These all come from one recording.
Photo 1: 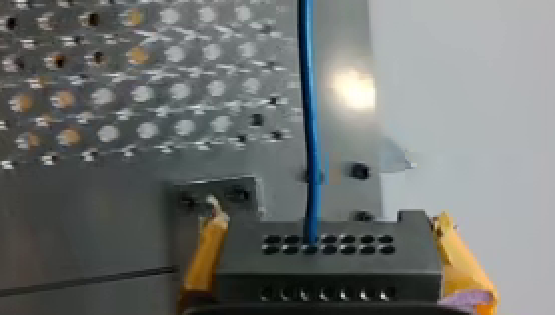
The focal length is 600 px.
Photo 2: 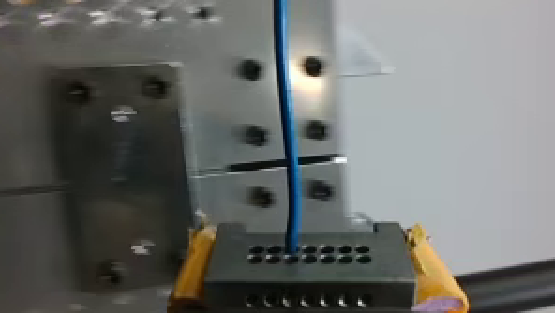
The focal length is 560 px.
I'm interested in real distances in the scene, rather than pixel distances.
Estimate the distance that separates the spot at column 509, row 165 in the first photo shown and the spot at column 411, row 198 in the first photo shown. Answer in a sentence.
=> That's roughly 7.4 cm.
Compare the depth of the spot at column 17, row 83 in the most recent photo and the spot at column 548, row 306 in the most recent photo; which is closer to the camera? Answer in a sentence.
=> I'd say the spot at column 17, row 83 in the most recent photo.
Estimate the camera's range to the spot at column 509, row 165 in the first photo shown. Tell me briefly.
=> About 40.9 cm from the camera.
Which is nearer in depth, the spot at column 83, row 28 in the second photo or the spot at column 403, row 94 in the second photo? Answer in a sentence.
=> That's the spot at column 83, row 28 in the second photo.
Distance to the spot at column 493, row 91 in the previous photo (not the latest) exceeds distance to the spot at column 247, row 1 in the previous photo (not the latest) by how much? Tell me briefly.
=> Around 6.4 cm, I think.
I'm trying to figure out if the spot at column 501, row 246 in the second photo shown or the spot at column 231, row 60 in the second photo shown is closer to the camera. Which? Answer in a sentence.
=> The nearer one is the spot at column 231, row 60 in the second photo shown.
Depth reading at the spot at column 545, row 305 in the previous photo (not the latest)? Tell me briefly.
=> 43.9 cm.
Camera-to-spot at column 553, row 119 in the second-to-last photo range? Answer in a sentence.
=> I'd estimate 40.7 cm.
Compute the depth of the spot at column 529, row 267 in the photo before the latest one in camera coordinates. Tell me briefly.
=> About 42.9 cm.
